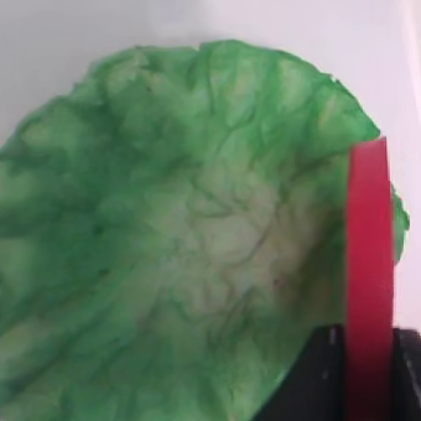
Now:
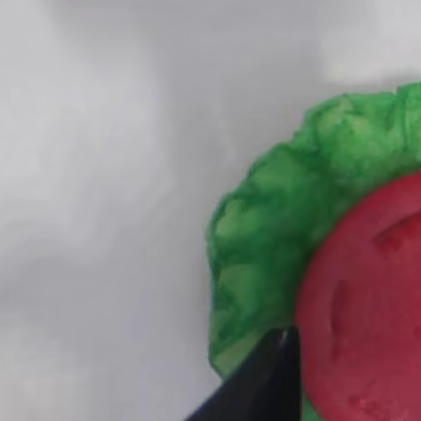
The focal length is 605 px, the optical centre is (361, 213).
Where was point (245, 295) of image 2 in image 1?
[18, 274]
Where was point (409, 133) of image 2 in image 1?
[216, 94]
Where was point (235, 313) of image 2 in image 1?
[4, 297]
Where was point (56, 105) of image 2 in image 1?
out of view
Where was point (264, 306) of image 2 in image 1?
[43, 287]
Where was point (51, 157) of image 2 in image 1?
out of view
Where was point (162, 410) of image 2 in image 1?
out of view
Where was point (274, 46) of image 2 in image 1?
out of view
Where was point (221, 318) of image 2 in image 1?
out of view
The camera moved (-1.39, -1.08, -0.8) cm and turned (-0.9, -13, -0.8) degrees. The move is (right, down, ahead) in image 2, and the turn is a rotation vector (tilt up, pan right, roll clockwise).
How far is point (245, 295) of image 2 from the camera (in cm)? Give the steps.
In image 1: (18, 274)
Lens distortion: small
Without the rotation = (18, 274) rotated by (0.9, 13, 0.8) degrees = (181, 256)
Disparity in x = 181 - 245 = -64 px
Pixels from centre = 181 - 361 = -180 px
Depth = (focal length * move right - pixels from centre * move ahead) / disparity = (605 * (-1.39) - (-180) * (-0.8)) / (-64) = (-840.95 - 144) / (-64) = -984.95 / (-64) = 15.4 cm
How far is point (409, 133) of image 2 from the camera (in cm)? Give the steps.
In image 1: (216, 94)
Lens distortion: small
Without the rotation = (216, 94) rotated by (0.9, 13, 0.8) degrees = (357, 86)
Disparity in x = 357 - 409 = -52 px
Pixels from centre = 357 - 361 = -4 px
Depth = (focal length * move right - pixels from centre * move ahead) / disparity = (605 * (-1.39) - (-4) * (-0.8)) / (-52) = (-840.95 - 3.2) / (-52) = -844.15 / (-52) = 16.2 cm
